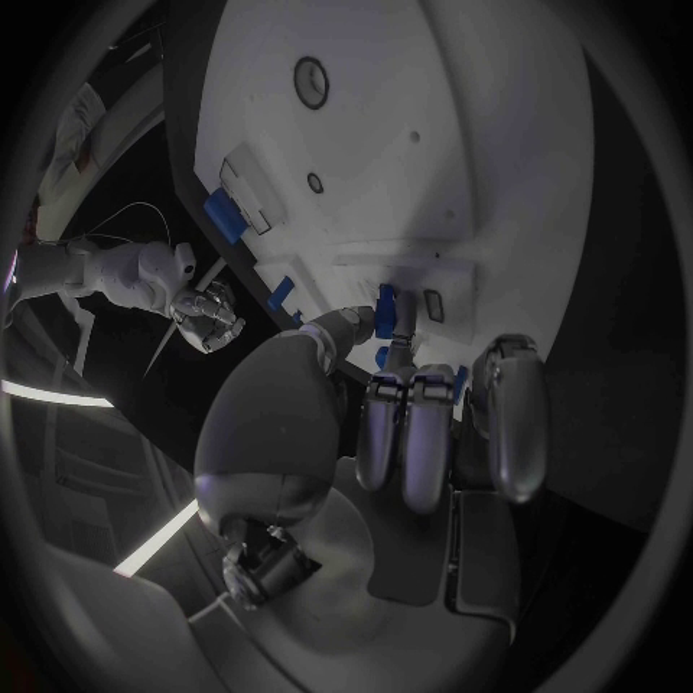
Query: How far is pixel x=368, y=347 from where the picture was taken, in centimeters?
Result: About 26.1 cm
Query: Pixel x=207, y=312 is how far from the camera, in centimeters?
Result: About 25.9 cm
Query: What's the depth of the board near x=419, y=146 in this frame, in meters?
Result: About 0.058 m
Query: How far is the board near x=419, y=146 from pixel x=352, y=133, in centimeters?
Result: About 3.1 cm
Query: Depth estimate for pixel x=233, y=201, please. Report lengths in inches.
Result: About 7.5 in
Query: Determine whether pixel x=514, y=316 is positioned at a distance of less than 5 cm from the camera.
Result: No
